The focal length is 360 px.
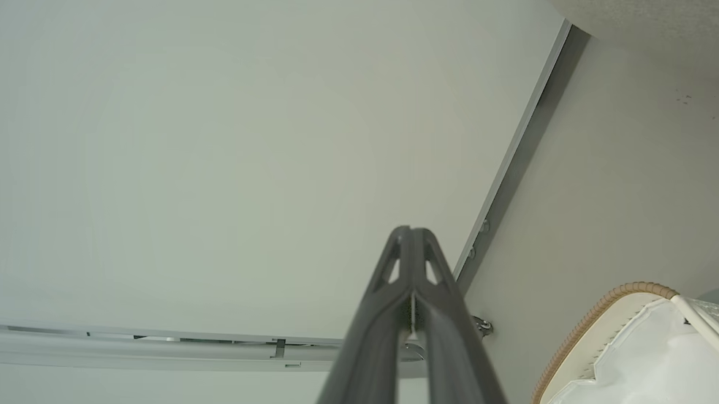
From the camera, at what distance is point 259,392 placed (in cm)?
79.5

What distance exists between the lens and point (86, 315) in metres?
0.877

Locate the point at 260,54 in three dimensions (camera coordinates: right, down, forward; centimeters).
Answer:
(-16.5, -24.8, 62.5)

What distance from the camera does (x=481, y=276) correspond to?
2.975ft

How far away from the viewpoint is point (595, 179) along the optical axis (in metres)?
0.582

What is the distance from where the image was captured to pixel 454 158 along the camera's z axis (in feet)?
2.431

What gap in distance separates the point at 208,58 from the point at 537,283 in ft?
2.418

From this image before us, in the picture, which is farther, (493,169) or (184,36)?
(493,169)

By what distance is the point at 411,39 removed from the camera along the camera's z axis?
2.042ft

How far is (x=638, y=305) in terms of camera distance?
1.174 feet

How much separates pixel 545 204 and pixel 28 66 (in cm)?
93.8

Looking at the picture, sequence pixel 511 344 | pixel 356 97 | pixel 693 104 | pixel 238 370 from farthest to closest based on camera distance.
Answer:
pixel 238 370 → pixel 511 344 → pixel 356 97 → pixel 693 104

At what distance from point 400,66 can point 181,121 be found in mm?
401

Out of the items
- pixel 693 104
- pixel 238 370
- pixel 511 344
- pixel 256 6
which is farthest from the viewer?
pixel 238 370

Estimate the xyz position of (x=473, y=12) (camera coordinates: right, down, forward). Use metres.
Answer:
(0.198, -0.329, 0.602)

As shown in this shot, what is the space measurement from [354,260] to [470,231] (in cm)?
29.0

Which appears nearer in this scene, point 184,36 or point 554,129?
point 184,36

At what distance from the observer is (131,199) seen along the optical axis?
73.5 centimetres

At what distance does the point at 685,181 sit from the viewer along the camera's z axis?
429 mm

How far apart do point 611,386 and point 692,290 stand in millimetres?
161

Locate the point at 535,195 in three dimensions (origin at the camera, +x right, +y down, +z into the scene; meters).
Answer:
(0.381, -0.014, 0.736)

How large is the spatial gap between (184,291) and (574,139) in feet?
2.974

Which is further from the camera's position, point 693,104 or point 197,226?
point 197,226
